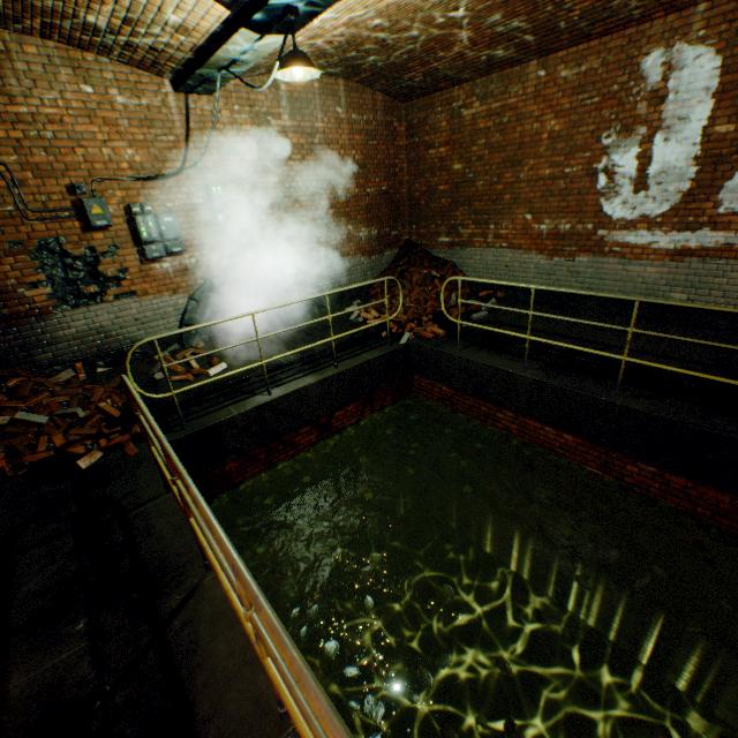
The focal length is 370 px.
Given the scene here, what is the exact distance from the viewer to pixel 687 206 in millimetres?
5293

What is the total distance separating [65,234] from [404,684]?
353 inches

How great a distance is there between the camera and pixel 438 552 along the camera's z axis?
26.8 feet

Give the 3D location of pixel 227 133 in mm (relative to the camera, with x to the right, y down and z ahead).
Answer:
(-2385, -3982, 6230)

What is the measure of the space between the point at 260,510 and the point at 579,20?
856cm

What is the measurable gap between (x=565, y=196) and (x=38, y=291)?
8.43 meters

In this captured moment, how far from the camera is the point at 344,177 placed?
25.8 ft

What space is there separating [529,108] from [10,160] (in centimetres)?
780

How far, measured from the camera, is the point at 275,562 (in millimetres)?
6555

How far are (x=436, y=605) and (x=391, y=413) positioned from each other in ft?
13.0

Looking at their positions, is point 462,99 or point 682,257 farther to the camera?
point 462,99

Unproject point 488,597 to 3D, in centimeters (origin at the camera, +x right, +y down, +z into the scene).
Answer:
(233, 448, 722)

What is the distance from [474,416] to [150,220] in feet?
20.5

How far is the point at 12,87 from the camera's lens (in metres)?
4.57

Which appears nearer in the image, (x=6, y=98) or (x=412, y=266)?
(x=6, y=98)

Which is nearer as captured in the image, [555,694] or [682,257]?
[682,257]

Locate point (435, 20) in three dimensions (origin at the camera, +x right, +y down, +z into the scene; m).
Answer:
(0.92, -4.85, 5.13)

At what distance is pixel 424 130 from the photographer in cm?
811

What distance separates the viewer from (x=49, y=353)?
550cm

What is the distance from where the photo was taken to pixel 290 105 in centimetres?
676

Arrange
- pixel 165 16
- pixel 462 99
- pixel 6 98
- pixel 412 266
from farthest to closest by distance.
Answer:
1. pixel 412 266
2. pixel 462 99
3. pixel 6 98
4. pixel 165 16

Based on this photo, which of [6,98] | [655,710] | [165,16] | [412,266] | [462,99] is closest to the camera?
[165,16]

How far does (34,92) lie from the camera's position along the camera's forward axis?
15.4 feet
